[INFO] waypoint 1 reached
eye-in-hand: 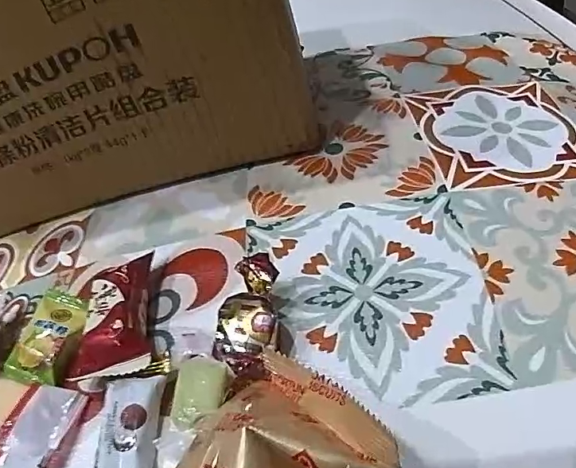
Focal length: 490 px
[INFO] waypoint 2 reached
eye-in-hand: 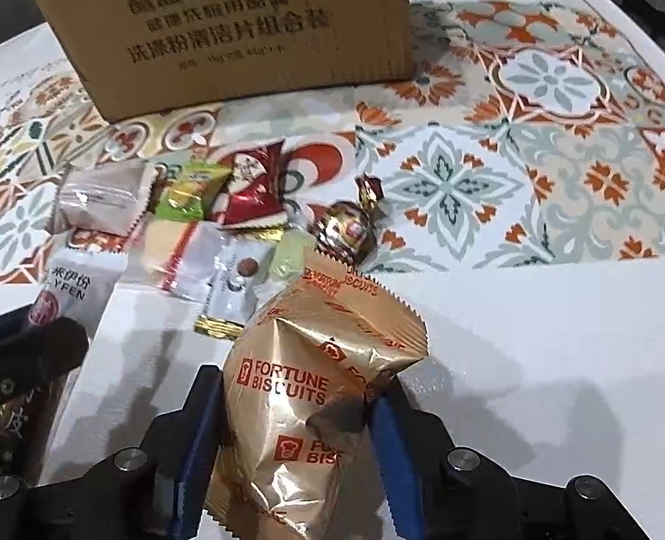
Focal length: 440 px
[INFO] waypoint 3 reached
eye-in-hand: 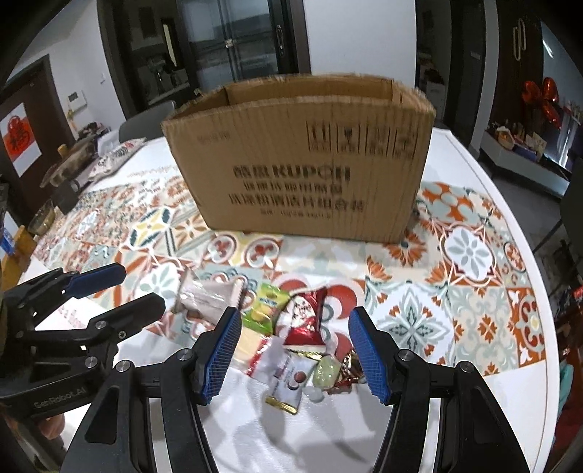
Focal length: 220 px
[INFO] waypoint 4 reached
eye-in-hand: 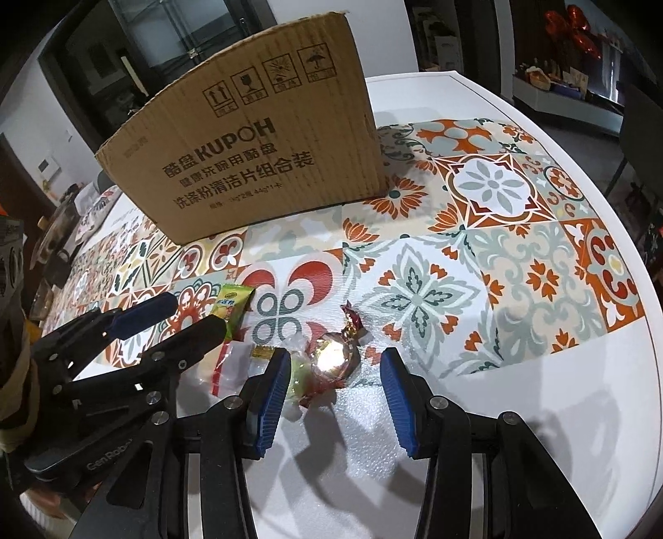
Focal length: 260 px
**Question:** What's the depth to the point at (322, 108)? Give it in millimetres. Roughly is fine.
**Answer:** 129 mm

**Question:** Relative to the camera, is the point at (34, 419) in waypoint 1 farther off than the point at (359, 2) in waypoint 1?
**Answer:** no

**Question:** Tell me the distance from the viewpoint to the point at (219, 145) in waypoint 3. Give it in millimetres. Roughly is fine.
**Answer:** 167 mm

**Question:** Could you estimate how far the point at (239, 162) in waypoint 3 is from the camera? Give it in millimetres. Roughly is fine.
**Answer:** 178 mm

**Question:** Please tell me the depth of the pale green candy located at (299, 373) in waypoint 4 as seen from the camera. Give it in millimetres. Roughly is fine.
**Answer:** 136 mm

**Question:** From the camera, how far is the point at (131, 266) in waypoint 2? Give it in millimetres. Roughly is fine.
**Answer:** 211 mm

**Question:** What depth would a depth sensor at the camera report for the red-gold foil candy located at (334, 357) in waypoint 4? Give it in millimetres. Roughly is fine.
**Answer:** 134 mm

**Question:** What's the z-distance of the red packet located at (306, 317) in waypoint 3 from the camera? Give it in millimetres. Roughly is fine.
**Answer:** 172 mm

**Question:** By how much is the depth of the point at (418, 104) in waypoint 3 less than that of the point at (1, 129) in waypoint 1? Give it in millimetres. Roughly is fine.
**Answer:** 81 mm

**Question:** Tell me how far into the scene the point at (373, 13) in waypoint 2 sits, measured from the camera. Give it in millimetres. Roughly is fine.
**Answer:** 221 mm

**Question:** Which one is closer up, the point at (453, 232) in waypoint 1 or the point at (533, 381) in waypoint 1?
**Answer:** the point at (533, 381) in waypoint 1

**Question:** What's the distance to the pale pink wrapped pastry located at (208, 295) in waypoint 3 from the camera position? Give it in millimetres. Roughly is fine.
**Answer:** 191 mm

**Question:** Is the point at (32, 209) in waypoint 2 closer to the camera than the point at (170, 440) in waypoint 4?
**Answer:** no

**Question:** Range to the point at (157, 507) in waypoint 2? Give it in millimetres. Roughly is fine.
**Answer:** 66 mm

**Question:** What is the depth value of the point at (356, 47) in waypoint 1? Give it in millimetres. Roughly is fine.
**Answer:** 352 mm

